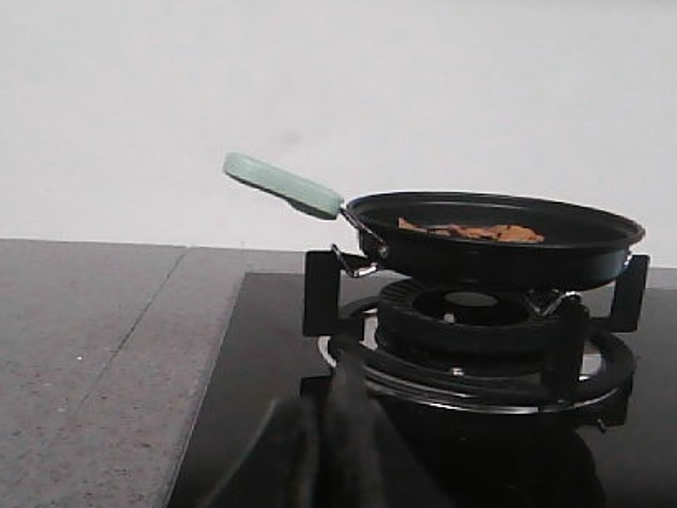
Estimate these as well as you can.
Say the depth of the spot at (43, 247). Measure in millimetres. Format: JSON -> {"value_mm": 714}
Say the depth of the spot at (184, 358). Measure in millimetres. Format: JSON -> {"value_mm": 472}
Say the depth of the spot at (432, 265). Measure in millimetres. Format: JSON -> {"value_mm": 399}
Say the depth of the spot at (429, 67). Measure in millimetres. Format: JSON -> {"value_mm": 711}
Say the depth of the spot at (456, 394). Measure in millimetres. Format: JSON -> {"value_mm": 401}
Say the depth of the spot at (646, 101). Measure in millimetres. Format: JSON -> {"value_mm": 724}
